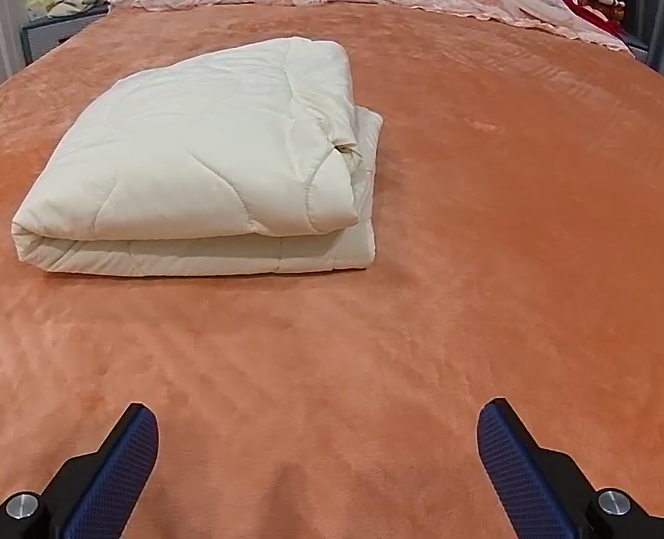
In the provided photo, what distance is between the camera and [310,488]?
0.21 metres

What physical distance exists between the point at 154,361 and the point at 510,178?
1.263ft

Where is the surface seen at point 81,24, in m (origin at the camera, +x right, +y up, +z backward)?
(-0.995, 1.000, -1.489)

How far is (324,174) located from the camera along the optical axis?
28.0 centimetres

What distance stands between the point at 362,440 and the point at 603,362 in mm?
177

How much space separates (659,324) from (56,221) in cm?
45.6

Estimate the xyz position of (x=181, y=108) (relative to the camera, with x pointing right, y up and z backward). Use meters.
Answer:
(-0.111, 0.121, -0.320)

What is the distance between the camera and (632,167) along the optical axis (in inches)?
20.69

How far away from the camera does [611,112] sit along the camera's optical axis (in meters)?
0.70

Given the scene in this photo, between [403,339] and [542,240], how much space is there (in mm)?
180

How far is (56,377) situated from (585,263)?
0.41m

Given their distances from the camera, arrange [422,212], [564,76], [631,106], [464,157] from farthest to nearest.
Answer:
[564,76] > [631,106] > [464,157] > [422,212]

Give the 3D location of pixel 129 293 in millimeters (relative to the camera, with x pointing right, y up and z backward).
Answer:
(-145, -16, -312)

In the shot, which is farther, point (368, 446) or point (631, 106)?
point (631, 106)

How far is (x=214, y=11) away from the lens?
114.5cm

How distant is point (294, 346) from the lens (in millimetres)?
283

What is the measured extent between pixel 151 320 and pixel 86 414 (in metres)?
0.08

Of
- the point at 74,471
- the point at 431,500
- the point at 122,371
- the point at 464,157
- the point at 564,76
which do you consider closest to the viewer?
the point at 74,471

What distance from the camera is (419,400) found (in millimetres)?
256

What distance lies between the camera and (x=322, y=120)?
0.31 metres

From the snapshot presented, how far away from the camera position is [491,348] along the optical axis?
11.25 inches

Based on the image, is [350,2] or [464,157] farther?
[350,2]

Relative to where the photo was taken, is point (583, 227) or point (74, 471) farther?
point (583, 227)
